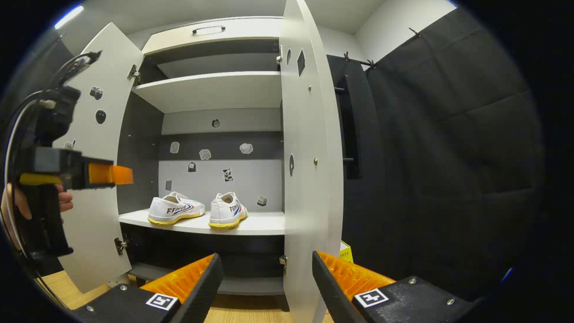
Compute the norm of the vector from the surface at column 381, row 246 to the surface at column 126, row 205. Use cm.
About 122.2 centimetres.
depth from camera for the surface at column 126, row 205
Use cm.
About 40.0 centimetres.
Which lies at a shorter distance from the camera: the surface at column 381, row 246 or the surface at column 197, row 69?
The surface at column 197, row 69.
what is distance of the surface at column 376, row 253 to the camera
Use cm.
About 87.3 centimetres.
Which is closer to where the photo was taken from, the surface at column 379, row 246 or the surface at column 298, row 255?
The surface at column 298, row 255.
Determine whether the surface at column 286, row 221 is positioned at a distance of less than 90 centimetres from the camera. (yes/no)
Yes.
